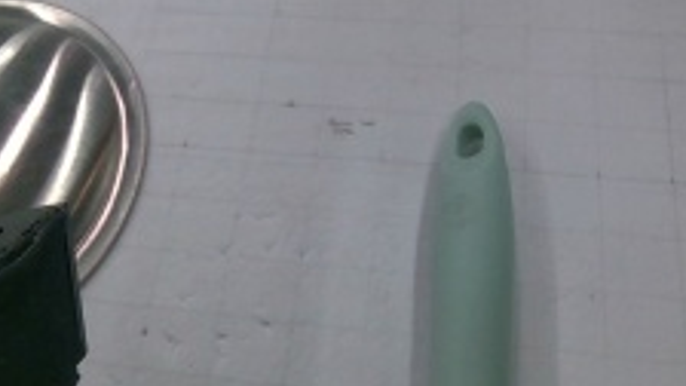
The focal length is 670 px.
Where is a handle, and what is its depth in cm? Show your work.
Location: (470, 320)
Endpoints: (432, 314), (512, 316)
Size in pixels = √((512 - 432)² + (316 - 314)²) = 80 px
Real size ≈ 2.2 cm
Depth = focal length × real size / size in pixels = 670 × 2.2 / 80 = 18.4 cm
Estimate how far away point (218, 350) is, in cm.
21.0
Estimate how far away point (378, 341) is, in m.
0.21
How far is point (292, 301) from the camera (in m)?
0.21
